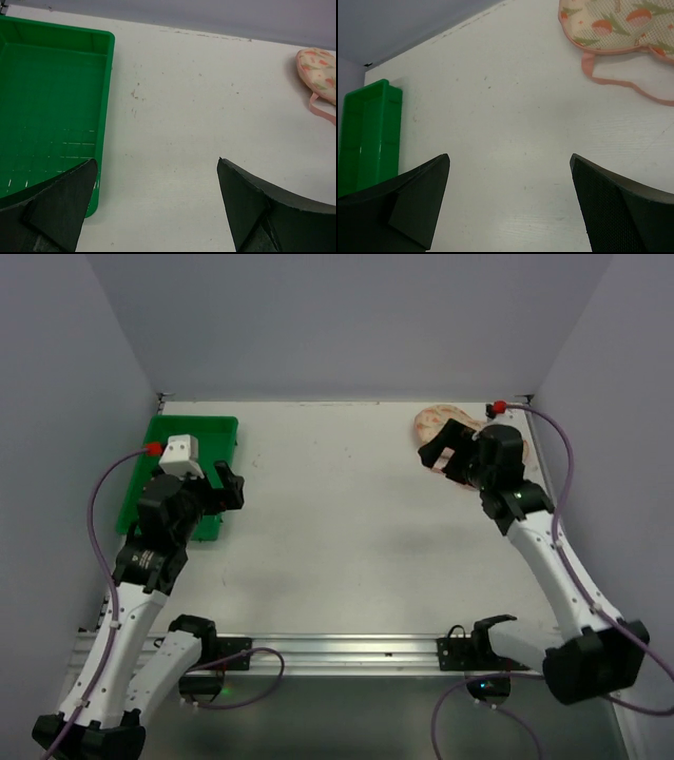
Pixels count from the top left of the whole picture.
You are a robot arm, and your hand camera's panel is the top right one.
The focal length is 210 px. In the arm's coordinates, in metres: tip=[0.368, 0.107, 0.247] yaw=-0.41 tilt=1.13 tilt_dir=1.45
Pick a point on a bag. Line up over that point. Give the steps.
Bag: pixel (616, 23)
Where the gripper would land: (581, 160)
Gap right in the image ≈ 0.074 m
Gap up in the image ≈ 0.193 m
Image right, in the arm's axes = (cos(yaw), sin(yaw)) = (cos(-0.41), sin(-0.41)) = (0.917, -0.399)
Image up, in the arm's axes = (-sin(yaw), cos(yaw)) = (0.399, 0.917)
Move = gap right × image right + gap up × image up = 0.074 × (0.917, -0.399) + 0.193 × (0.399, 0.917) = (0.145, 0.147) m
New position = tip + move = (0.368, 0.107) + (0.145, 0.147) = (0.513, 0.254) m
Length of the move = √(0.145² + 0.147²) = 0.206 m
Lined up already (within 0.02 m)? 0.206 ≥ 0.02, so no
